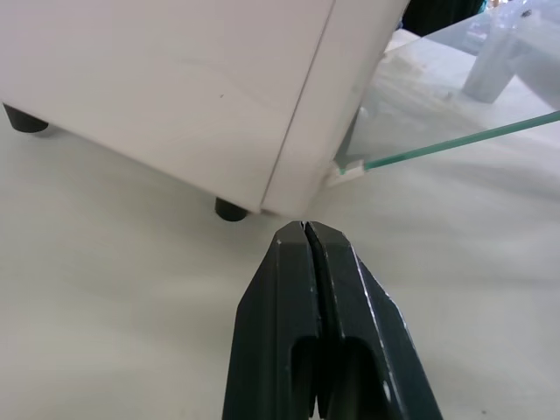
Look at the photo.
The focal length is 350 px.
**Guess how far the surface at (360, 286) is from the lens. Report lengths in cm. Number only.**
6.5

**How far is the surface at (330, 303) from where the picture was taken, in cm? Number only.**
6.2

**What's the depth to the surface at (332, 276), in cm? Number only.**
6.6

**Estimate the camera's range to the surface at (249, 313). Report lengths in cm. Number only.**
6.5

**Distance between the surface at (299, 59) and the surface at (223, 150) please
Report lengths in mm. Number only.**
46

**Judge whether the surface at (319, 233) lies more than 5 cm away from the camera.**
yes

